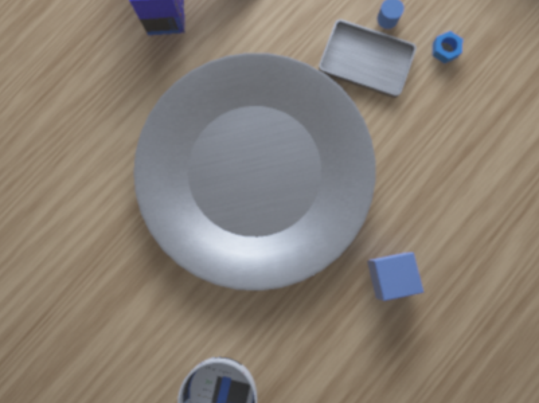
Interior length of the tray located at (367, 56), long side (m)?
~0.082 m
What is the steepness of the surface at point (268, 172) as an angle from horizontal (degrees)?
~0 deg
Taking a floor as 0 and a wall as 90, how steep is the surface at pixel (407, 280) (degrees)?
~0 deg
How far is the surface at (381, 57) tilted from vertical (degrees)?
~90 deg
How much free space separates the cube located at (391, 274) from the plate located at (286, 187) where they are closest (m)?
~0.024 m
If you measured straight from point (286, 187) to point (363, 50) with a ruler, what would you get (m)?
~0.163 m
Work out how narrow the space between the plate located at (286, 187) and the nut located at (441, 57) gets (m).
~0.101 m
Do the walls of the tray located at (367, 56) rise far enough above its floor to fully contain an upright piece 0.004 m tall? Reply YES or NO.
YES
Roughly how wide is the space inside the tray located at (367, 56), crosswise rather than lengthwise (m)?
~0.055 m
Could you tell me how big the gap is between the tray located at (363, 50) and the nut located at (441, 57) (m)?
~0.018 m
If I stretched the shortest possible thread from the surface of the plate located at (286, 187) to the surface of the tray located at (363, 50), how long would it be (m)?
~0.015 m
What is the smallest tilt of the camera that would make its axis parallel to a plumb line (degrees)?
~7 deg
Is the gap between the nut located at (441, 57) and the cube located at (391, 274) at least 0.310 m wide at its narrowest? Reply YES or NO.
NO
